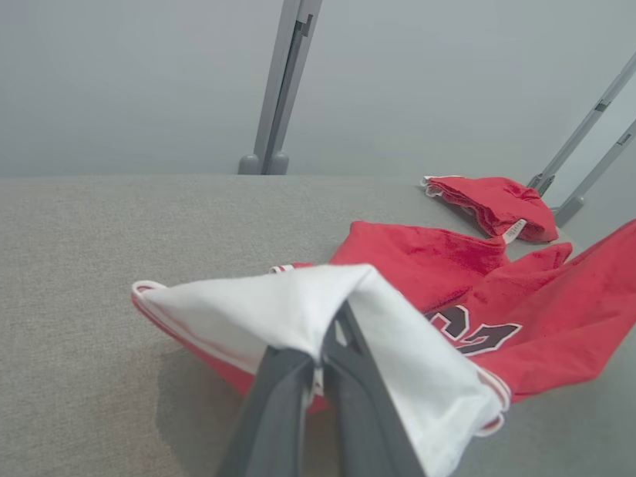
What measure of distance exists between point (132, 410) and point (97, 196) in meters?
0.232

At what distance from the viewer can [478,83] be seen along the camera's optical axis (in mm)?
887

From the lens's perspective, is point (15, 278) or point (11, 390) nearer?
point (11, 390)

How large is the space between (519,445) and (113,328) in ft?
1.084

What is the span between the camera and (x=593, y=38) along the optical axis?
0.910m

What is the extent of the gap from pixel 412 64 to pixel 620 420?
69.9 cm

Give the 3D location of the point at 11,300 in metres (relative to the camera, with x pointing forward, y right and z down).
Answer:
(0.261, -0.216, 0.044)

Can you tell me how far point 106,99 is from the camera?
580 millimetres

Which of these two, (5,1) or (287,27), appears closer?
(5,1)

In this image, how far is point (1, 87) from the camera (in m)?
0.512

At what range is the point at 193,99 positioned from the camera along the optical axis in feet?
2.096

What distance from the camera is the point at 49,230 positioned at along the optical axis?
32.3 centimetres

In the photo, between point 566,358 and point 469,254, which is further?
point 469,254

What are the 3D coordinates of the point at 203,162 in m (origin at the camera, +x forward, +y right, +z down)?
(0.719, -0.214, -0.141)

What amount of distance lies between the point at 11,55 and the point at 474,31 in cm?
79.4

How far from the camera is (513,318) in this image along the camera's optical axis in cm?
28.2

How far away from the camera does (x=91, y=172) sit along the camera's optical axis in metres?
0.638
